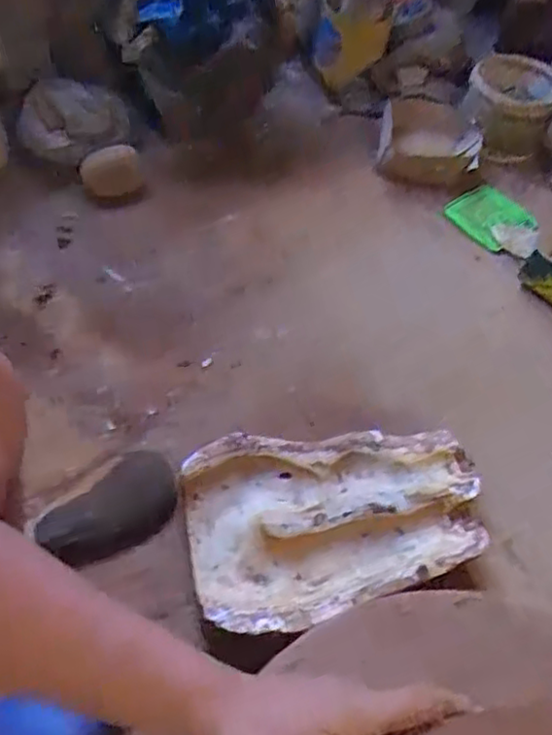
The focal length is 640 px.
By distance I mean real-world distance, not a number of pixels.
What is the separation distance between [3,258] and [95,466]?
0.470 metres

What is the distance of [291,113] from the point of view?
1259 mm

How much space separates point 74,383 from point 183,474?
0.770ft

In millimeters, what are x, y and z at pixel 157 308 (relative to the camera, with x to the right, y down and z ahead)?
(-185, -93, 997)

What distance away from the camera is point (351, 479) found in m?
0.827

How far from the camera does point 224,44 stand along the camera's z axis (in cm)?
112.0

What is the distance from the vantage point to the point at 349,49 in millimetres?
1261

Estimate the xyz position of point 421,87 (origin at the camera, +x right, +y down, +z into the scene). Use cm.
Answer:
(30.8, -59.2, 132.7)

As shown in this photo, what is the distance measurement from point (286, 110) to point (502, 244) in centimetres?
49.8

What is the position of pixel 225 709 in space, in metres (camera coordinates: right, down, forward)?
(-0.027, 0.184, 0.365)

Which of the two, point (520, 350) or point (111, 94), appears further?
point (111, 94)

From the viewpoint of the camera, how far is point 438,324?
1.047 metres

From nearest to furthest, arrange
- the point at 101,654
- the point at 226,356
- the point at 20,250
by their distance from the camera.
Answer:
1. the point at 101,654
2. the point at 226,356
3. the point at 20,250

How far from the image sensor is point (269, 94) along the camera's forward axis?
123.8 centimetres

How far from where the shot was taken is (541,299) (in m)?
1.063

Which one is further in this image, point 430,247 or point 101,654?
point 430,247

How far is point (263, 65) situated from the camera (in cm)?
119.6

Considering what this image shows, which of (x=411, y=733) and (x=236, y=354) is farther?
(x=236, y=354)

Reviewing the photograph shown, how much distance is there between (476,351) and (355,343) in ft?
0.635

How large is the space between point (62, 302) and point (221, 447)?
1.214 feet

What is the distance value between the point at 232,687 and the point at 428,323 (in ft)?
2.519

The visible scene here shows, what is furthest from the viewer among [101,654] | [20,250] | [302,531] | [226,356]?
[20,250]

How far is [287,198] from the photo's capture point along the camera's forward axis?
1.204m
